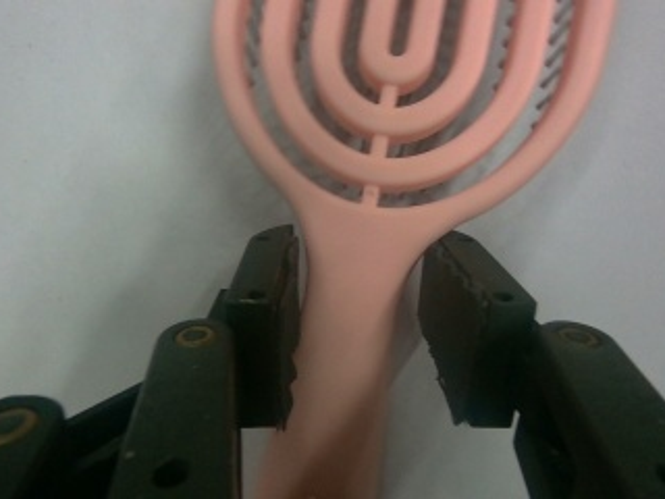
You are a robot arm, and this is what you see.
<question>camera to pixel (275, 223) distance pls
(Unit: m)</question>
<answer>0.120 m</answer>
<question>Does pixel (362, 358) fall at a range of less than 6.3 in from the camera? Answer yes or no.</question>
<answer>yes</answer>
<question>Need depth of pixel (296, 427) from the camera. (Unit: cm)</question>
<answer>8.7 cm</answer>
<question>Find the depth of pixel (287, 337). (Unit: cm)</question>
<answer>8.0 cm</answer>
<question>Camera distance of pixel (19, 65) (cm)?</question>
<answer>12.5 cm</answer>
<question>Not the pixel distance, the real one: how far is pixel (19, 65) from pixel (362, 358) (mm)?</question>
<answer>126 mm</answer>
